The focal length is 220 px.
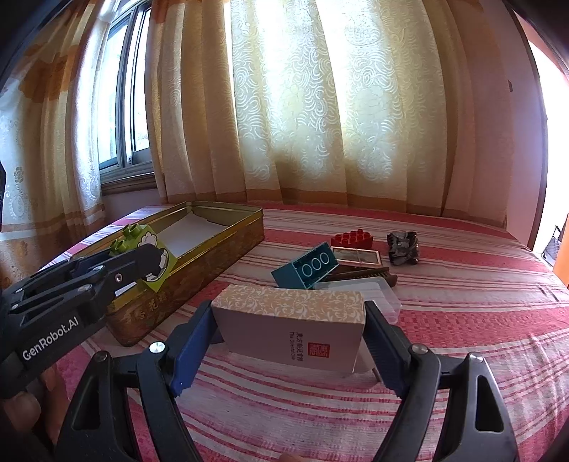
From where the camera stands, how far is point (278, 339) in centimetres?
10.1

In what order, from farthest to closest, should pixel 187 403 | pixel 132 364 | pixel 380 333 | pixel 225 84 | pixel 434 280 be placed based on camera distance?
pixel 225 84 > pixel 434 280 > pixel 187 403 > pixel 380 333 > pixel 132 364

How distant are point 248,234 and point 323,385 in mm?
234

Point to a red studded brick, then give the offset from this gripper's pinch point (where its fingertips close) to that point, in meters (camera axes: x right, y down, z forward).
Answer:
(352,239), offset (0.096, -0.045, 0.188)

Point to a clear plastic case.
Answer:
[359, 288]

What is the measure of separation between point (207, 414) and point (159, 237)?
0.339 m

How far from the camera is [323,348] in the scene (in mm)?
98

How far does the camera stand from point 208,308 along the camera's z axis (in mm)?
104

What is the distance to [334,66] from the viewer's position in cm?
36.5

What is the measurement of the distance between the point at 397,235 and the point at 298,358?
270mm

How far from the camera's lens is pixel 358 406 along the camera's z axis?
4.60 inches

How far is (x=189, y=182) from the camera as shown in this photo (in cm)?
57.4

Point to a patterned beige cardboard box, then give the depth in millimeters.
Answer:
(290, 325), 96 millimeters

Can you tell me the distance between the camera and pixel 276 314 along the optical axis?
9.7 centimetres

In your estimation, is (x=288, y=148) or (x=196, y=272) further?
(x=288, y=148)

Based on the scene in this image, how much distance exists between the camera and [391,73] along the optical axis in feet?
1.067

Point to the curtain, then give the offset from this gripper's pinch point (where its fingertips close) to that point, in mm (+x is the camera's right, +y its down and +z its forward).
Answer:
[302, 107], offset (34, -350, 296)

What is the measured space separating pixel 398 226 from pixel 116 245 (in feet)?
1.508

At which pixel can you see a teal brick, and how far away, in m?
(306,267), 0.221 m

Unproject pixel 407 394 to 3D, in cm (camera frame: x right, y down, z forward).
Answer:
(3.8, 4.8, 4.9)

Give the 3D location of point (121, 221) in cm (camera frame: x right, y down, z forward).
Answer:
(-48.4, -6.7, 50.0)

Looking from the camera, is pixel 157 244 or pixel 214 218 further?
pixel 214 218
